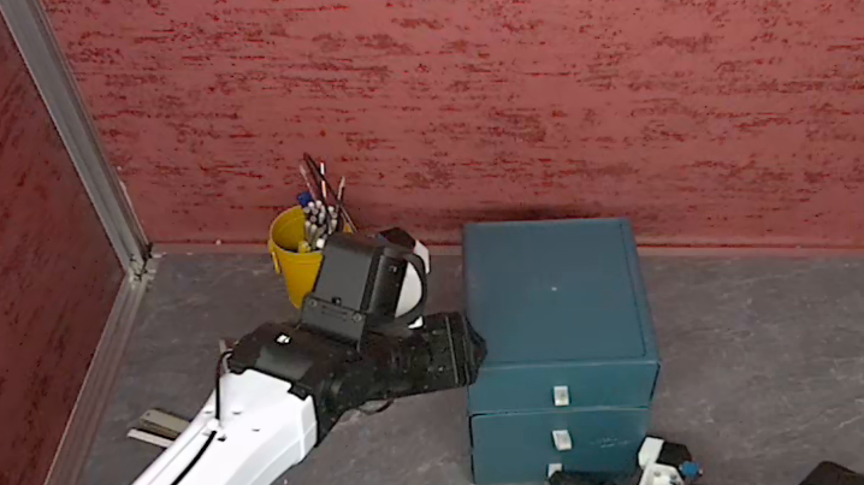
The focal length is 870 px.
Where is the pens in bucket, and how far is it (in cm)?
(326, 213), 103.0 cm
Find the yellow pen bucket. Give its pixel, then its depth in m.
(285, 230), 1.130 m
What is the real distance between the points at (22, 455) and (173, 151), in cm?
42.0
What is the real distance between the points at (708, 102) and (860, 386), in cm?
40.4
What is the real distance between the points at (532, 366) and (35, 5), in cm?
69.1
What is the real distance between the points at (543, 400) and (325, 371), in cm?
31.6
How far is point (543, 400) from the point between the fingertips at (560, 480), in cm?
15.0
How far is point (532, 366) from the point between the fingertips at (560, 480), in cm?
19.1
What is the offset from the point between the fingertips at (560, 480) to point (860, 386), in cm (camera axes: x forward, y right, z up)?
12.8, 38.5, 9.6
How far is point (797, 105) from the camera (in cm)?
108.8
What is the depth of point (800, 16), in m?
0.98
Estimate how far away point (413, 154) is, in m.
1.14
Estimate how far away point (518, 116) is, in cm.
109.5
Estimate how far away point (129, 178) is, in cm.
118.1
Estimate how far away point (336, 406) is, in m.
0.60
